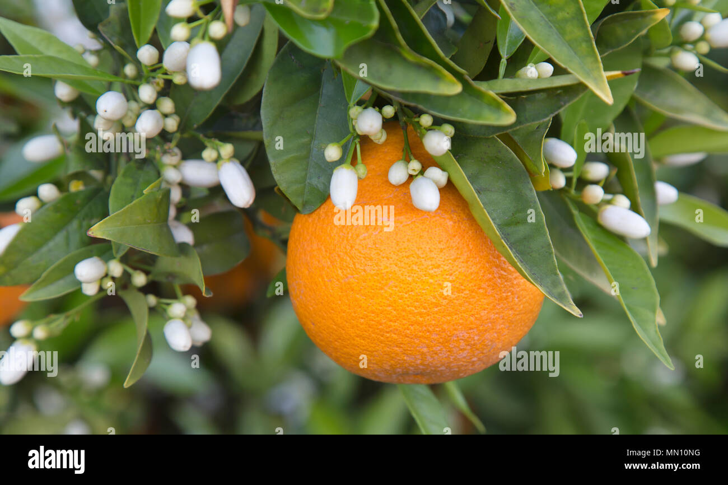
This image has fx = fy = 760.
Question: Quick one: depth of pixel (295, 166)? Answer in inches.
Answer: 9.2 in

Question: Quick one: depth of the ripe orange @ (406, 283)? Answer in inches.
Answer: 9.0 in

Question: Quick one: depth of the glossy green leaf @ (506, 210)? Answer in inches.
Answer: 8.7 in

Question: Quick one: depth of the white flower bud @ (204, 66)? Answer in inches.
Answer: 8.3 in

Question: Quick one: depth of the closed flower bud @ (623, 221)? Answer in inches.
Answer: 9.9 in

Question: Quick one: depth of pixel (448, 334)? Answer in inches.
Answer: 9.2 in

